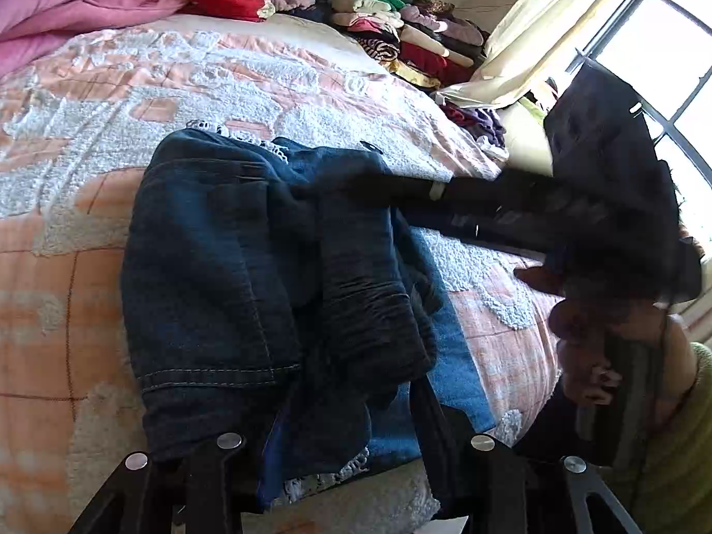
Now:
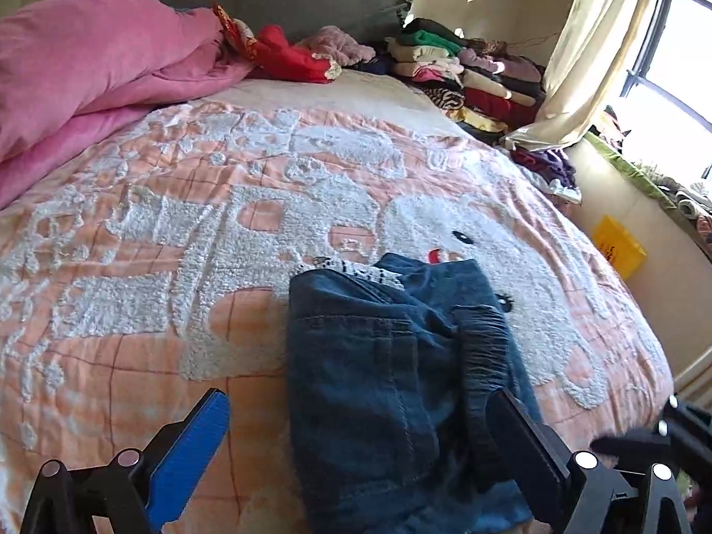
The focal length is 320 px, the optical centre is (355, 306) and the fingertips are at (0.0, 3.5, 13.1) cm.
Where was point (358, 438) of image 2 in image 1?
[195, 309]
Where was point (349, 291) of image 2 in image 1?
[198, 137]
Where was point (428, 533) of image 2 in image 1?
[298, 451]
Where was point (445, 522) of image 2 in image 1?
[321, 439]
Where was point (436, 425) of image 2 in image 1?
[294, 303]
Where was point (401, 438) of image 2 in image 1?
[246, 310]
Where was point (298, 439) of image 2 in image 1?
[127, 311]
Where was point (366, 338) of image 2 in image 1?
[207, 184]
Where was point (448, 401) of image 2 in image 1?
[309, 277]
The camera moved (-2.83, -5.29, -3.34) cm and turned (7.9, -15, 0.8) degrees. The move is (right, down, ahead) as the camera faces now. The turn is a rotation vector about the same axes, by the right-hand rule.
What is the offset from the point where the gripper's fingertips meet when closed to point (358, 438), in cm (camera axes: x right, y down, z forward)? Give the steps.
In image 1: (195, 309)
Lens distortion: too large to triangulate
Depth ≈ 14.9 cm
Right of the camera ≈ 0.2 cm
Down from the camera ≈ 6.6 cm
From the fingertips = (right, down, depth) − fingertips = (0.2, 6.6, 14.9) − (0.0, 3.5, 13.1) = (0.2, 3.1, 1.8) cm
Between the fingers? no
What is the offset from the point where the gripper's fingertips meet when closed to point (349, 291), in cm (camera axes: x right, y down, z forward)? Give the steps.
In image 1: (198, 137)
Lens distortion: too large to triangulate
Depth ≈ 19.6 cm
Right of the camera = (x − centre x) × depth / focal length = (349 − 355) × 19.6 / 320 = -0.4 cm
Down from the camera = (y − centre y) × depth / focal length = (291 − 306) × 19.6 / 320 = -0.9 cm
From the fingertips = (right, down, depth) − fingertips = (-0.4, -0.9, 19.6) − (0.0, 3.5, 13.1) = (-0.4, -4.4, 6.5) cm
Between the fingers? no
